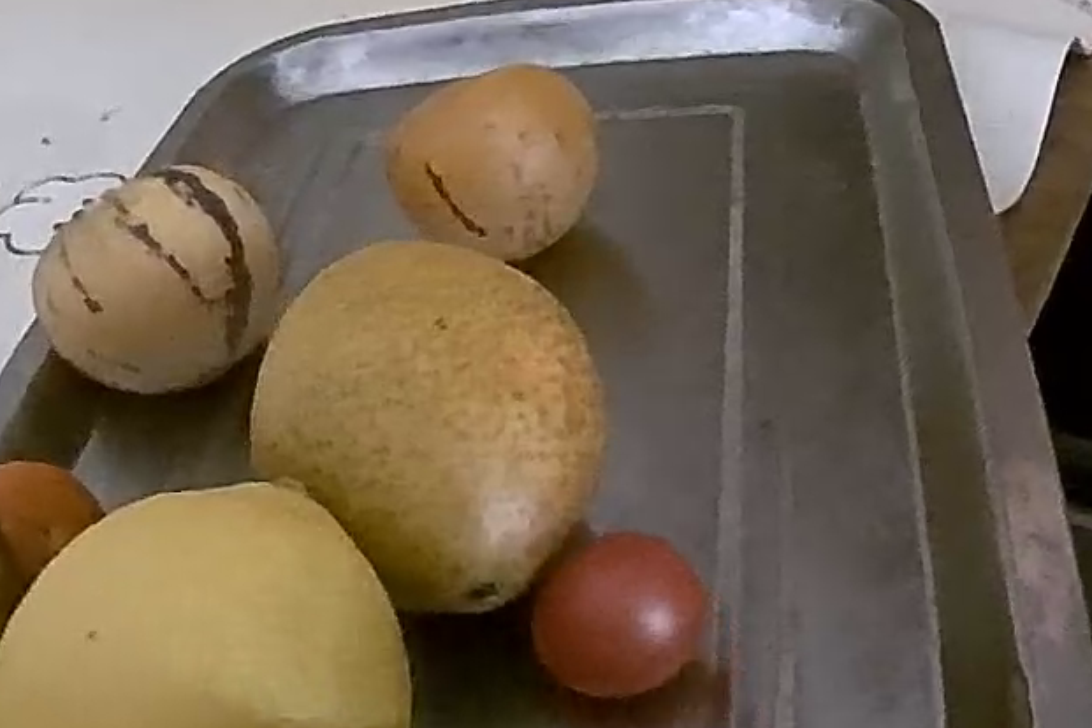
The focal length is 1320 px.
[INFO] the small red tomato seen at column 621, row 609 - width: 2.6 cm
[INFO] the steel tray-the orange fruit seen at column 44, row 505 closer to camera: the orange fruit
[INFO] closer to camera (the small red tomato seen at column 621, row 609 vs the yellow fruit seen at column 201, row 672): the yellow fruit
